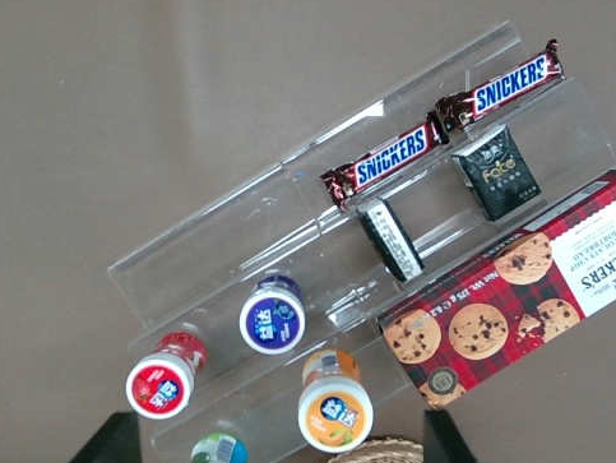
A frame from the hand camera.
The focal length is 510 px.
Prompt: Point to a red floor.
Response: no red floor in this image

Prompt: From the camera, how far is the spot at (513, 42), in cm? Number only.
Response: 55.7

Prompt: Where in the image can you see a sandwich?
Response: not visible

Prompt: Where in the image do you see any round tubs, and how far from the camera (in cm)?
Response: (273, 320), 40.0 cm

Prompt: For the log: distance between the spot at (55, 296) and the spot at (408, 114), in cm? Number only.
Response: 45.3

